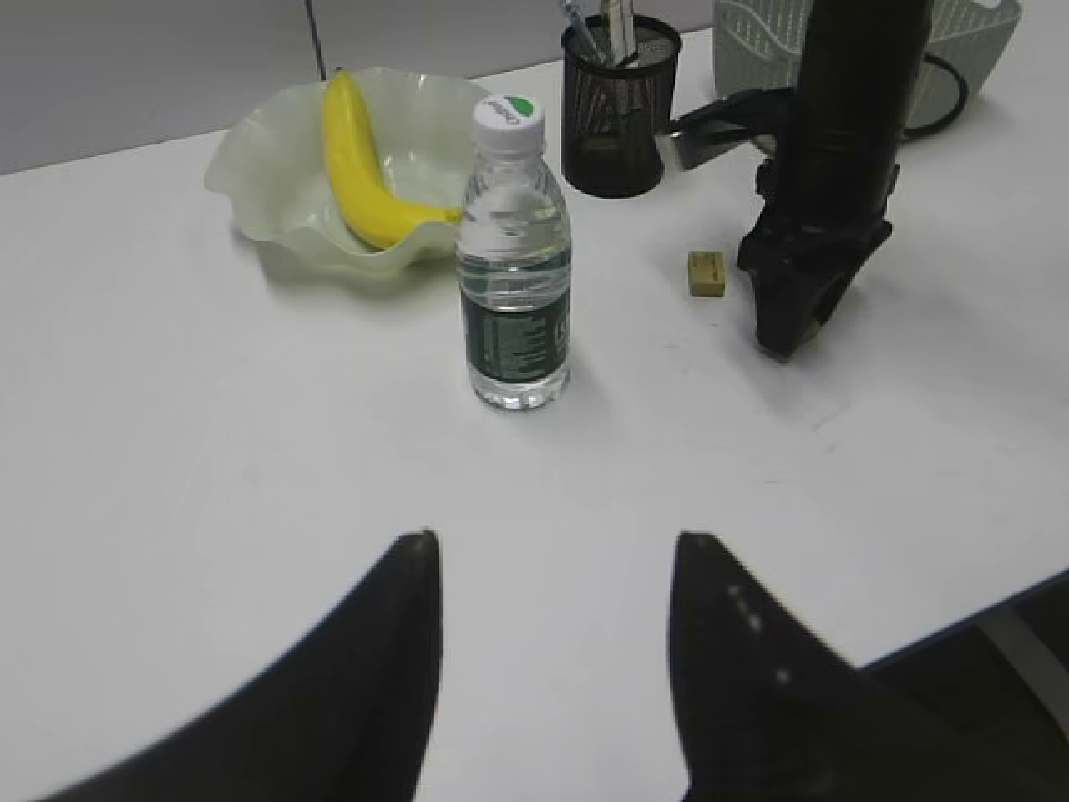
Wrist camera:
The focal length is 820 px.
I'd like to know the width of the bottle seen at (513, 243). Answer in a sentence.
Measured across, the bottle seen at (513, 243) comes to 53 millimetres.
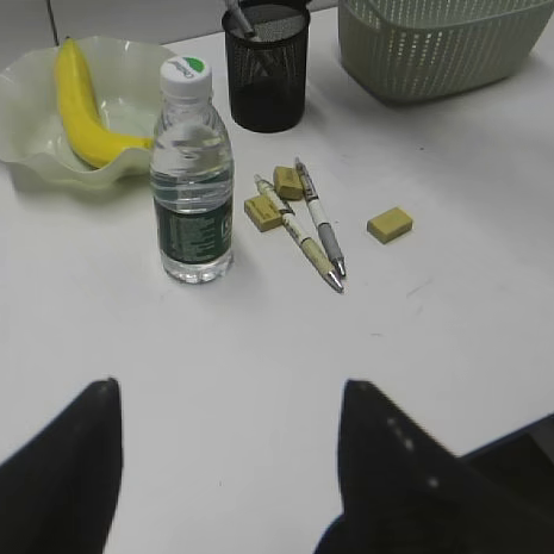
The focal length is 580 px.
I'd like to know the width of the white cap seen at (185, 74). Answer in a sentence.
Measured across, the white cap seen at (185, 74) comes to 30 millimetres.
